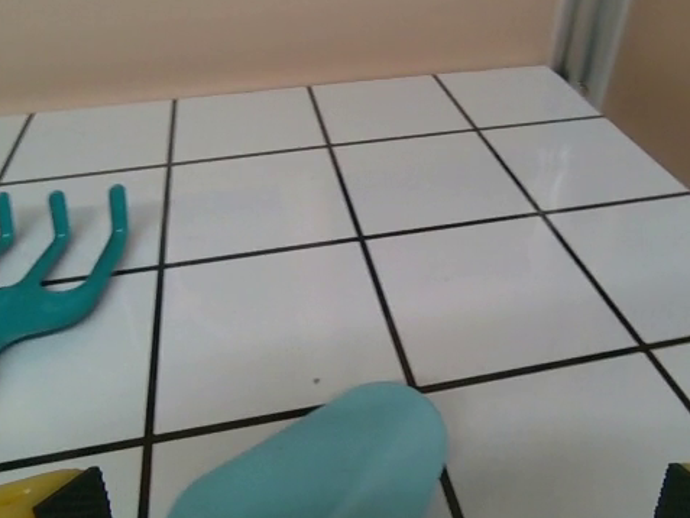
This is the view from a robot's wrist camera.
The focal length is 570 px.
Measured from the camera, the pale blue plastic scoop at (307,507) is 17.0 centimeters away.
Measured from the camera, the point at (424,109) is 41.2 centimeters away.
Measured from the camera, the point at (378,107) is 41.7 centimeters away.
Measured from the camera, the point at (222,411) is 21.6 centimeters away.
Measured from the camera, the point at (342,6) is 45.4 centimeters away.
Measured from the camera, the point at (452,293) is 26.3 centimeters away.
